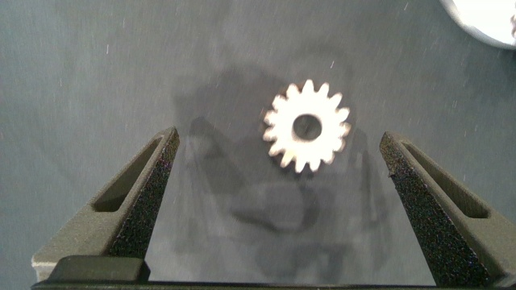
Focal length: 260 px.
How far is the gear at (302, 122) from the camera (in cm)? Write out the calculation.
True span ≈ 4.0 cm
Edge pixels: (274, 99), (336, 151)
Apparent span = √((336 - 274)² + (151 - 99)²) = 81 px
Distance from the camera = focal length × true span / apparent span = 260 × 4.0 / 81 = 12.8 cm
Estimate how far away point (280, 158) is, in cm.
15.3
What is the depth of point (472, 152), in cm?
16.7
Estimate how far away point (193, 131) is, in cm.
14.5
